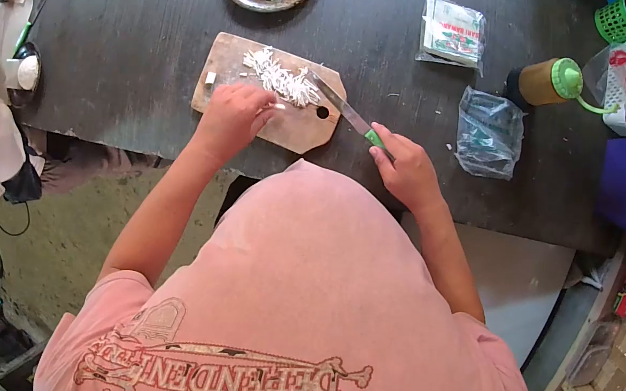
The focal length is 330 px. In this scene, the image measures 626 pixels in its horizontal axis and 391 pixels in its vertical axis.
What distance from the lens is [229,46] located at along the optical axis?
55.6 centimetres

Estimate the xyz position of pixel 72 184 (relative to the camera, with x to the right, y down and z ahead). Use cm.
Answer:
(-82.8, -3.0, 91.5)

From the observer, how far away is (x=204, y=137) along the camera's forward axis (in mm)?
455

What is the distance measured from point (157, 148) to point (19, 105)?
0.551 metres

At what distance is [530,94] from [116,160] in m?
1.393

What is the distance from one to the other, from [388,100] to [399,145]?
11.5cm

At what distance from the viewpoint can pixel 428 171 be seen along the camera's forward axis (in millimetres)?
495

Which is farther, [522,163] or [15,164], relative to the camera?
[15,164]

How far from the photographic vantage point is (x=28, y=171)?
0.727m

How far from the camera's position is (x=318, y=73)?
55.5cm

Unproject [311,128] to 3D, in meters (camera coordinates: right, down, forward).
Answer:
(-0.002, -0.119, 0.576)

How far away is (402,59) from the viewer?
551mm

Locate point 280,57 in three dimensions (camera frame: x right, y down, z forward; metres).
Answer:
(-0.054, -0.247, 0.551)

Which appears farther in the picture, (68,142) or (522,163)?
(68,142)

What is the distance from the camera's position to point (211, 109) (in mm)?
476

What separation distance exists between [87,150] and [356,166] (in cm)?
90.7

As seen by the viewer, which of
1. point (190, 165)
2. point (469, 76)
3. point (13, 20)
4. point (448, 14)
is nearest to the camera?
point (190, 165)

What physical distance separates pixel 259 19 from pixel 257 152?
0.852 feet

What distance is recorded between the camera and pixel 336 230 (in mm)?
359

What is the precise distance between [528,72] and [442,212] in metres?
0.293

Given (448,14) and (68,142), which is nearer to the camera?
(448,14)

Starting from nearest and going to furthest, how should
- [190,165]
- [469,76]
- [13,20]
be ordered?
[190,165] → [469,76] → [13,20]

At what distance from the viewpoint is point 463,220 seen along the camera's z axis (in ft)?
1.944
